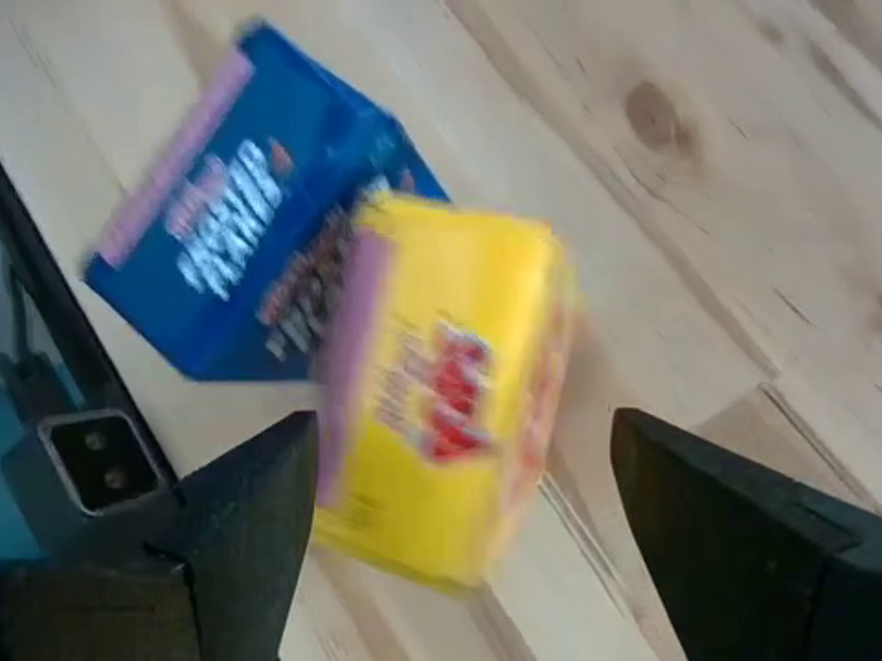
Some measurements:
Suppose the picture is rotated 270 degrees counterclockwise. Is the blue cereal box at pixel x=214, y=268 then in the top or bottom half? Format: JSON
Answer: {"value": "top"}
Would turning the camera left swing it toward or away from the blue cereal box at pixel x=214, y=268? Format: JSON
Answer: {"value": "toward"}
